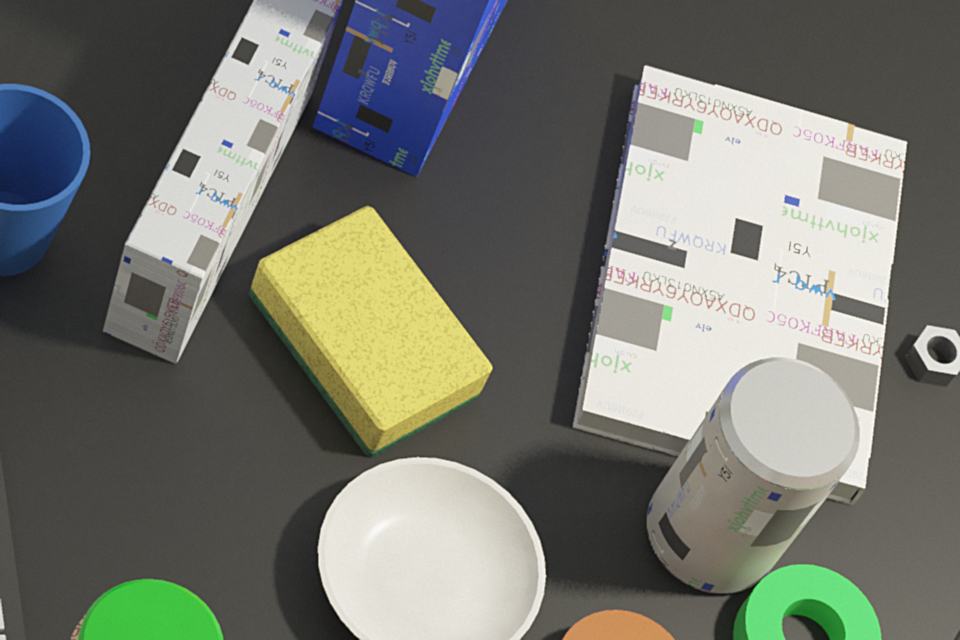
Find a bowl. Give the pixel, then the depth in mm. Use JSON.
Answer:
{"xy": [430, 555], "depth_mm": 1329}

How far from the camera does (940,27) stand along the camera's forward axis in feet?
5.137

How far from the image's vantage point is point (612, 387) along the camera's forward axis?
1.380m

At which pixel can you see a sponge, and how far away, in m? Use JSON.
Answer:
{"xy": [369, 330], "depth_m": 1.349}

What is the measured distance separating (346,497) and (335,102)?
213 millimetres

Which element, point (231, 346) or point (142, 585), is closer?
point (142, 585)

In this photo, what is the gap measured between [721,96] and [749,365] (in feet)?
0.791

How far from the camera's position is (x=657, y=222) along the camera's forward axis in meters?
1.434

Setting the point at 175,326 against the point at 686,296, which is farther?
the point at 686,296

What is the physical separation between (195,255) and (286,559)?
0.483 ft

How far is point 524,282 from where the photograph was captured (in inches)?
55.91

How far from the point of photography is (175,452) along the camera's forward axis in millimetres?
1328

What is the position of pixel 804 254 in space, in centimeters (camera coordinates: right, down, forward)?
(16.4, -3.3, 144.5)

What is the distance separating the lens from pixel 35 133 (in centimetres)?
133.5

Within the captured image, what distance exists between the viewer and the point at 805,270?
4.727ft

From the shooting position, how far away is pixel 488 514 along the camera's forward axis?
4.386 ft

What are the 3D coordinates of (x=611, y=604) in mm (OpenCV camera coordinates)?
(62, 134, 1343)

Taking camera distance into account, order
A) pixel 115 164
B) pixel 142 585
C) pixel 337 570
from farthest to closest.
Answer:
pixel 115 164 → pixel 337 570 → pixel 142 585

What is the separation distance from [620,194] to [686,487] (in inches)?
7.87
